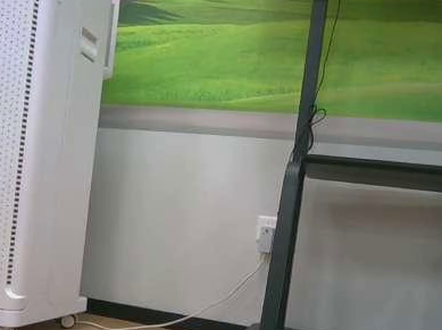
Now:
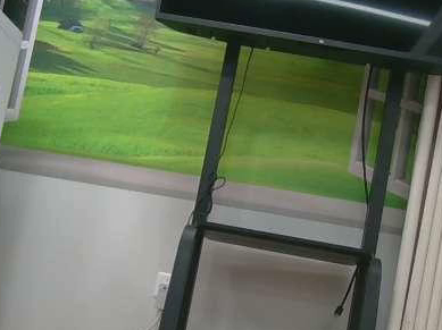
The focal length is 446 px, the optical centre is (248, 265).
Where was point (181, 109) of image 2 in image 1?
[271, 45]
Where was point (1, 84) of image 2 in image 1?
[99, 37]
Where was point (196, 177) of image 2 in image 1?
[293, 115]
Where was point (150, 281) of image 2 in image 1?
[252, 226]
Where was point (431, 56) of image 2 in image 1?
out of view
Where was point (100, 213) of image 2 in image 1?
[198, 162]
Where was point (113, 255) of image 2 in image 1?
[213, 203]
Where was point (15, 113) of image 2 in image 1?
[109, 71]
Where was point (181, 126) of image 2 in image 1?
[272, 63]
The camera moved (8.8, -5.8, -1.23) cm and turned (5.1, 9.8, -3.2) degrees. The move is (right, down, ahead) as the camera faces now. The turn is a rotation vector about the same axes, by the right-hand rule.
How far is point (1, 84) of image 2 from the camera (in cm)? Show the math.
Match in image 1: (99, 37)
Lens distortion: small
With the camera's turn undone = (99, 37) rotated by (-5.1, -9.8, 3.2) degrees = (30, 61)
Shift in x = 30 - 1 = 29 px
Pixels from centre = 30 - 248 = -218 px
Depth = (focal length * move right - pixels from centre * move ahead) / shift = (446 * 8.8 - (-218) * (-1.23)) / 29 = (3924.8 - 268.14) / 29 = 3656.66 / 29 = 126.1 cm
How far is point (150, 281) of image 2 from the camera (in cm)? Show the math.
Match in image 1: (252, 226)
Lens distortion: small
With the camera's turn undone = (252, 226) rotated by (-5.1, -9.8, 3.2) degrees = (176, 264)
Shift in x = 176 - 150 = 26 px
Pixels from centre = 176 - 248 = -72 px
Depth = (focal length * move right - pixels from centre * move ahead) / shift = (446 * 8.8 - (-72) * (-1.23)) / 26 = (3924.8 - 88.56) / 26 = 3836.24 / 26 = 147.5 cm
